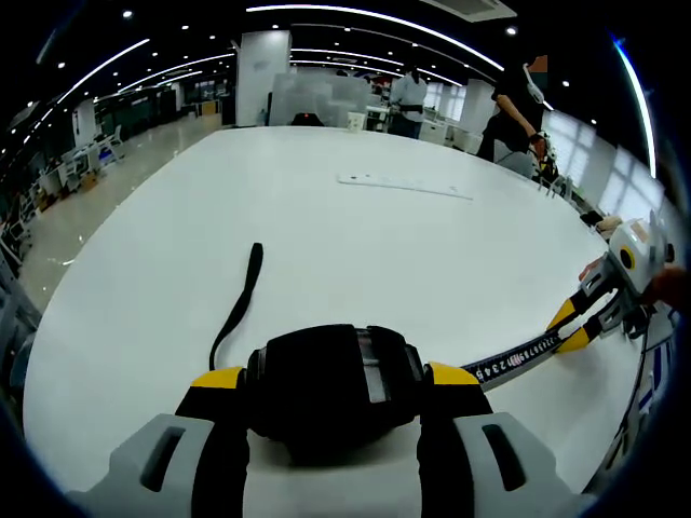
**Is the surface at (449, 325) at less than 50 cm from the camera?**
yes

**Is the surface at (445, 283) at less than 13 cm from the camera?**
no

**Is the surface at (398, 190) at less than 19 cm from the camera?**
no

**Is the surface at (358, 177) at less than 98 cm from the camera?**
yes

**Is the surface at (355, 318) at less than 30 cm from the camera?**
yes

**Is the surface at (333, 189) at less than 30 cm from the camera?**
no

